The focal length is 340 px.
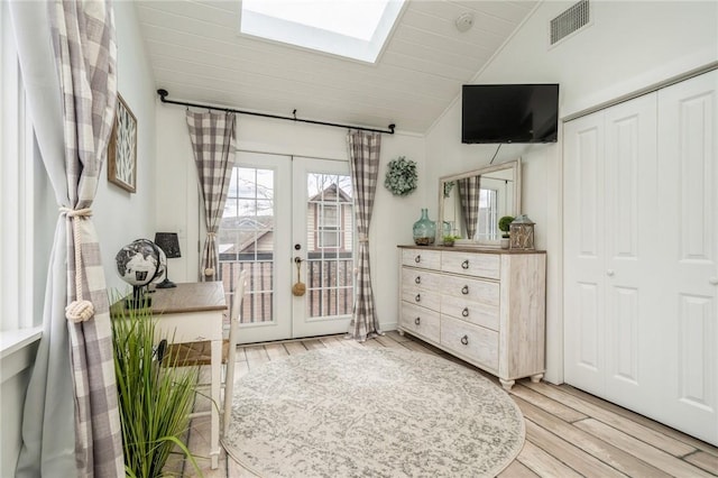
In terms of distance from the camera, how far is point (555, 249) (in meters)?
2.48

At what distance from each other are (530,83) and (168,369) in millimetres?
3038

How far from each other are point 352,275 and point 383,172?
1.20 metres

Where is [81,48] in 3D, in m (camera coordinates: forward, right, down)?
(0.98, -0.80, -0.55)

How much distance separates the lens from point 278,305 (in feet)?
11.1

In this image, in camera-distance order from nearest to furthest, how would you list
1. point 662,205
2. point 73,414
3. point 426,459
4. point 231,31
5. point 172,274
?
point 73,414, point 426,459, point 662,205, point 231,31, point 172,274

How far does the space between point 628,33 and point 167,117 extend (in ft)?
11.3

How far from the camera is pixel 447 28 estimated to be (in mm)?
2709

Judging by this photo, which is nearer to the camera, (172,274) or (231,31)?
(231,31)

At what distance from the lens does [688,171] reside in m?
1.82

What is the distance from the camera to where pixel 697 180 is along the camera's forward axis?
179 centimetres

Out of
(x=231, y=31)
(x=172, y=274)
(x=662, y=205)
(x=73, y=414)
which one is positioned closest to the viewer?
(x=73, y=414)

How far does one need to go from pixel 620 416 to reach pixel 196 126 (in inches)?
149

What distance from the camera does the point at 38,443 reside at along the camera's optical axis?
0.92m

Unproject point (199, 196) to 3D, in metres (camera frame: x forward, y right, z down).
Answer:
(3.10, -1.46, -0.38)

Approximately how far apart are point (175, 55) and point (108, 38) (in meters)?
1.76

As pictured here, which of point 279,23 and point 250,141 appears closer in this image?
point 279,23

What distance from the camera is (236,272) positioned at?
3264mm

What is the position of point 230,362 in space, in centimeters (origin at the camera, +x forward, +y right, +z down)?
(166, -63, 61)

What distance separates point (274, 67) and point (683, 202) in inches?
116

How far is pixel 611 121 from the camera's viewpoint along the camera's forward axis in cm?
217

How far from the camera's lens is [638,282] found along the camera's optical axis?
2.05 meters

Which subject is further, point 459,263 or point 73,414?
point 459,263
